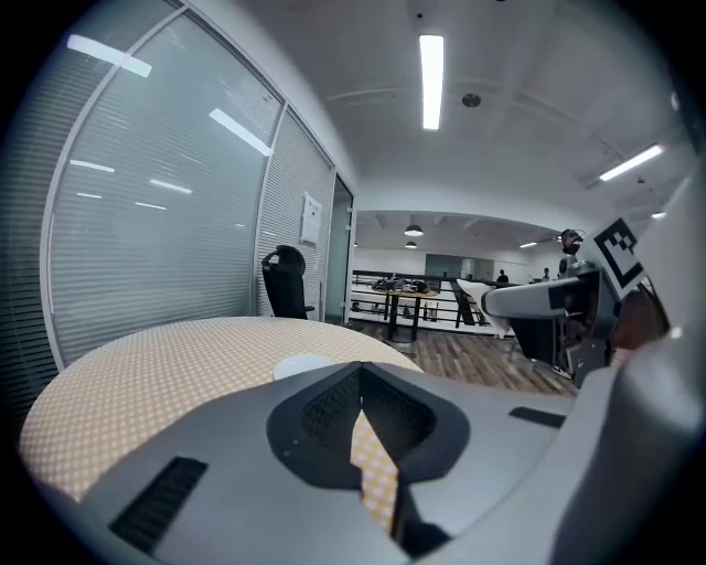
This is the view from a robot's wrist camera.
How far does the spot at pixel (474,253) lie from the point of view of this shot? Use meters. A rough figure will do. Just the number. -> 3.74
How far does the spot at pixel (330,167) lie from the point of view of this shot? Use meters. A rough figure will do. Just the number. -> 1.85
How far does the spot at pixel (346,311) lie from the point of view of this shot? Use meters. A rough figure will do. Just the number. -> 2.98
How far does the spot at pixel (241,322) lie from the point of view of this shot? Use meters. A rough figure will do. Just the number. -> 0.63
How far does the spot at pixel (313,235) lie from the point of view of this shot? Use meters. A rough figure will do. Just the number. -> 1.68
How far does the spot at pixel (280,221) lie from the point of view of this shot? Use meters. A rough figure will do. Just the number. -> 1.20
